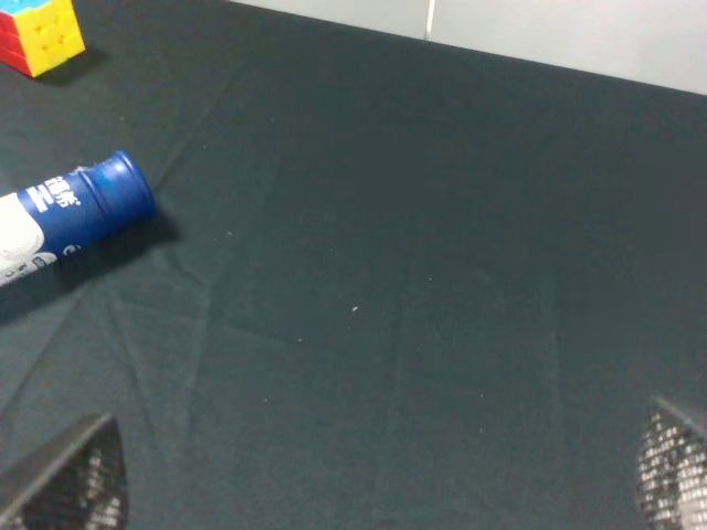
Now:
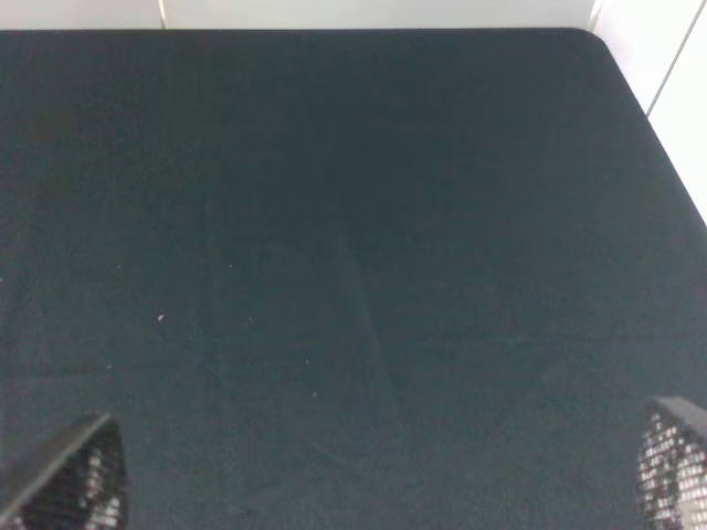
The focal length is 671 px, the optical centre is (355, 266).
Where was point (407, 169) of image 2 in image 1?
[635, 232]
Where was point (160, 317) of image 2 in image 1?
[355, 308]
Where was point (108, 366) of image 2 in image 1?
[299, 338]
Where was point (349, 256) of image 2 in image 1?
[550, 304]
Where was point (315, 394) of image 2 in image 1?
[482, 430]
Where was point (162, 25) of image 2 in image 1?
[425, 37]
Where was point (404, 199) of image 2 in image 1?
[624, 262]
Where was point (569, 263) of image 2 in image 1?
out of view
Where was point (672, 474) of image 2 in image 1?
on the gripper
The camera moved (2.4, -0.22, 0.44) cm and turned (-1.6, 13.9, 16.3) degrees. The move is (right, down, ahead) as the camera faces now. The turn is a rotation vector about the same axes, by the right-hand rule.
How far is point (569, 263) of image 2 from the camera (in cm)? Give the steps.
In image 1: out of view, so can't triangulate
Depth by eye ≈ 48.5 cm
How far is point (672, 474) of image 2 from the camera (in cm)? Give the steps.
In image 1: it moves with the camera, so can't triangulate
Depth by eye ≈ 10.6 cm
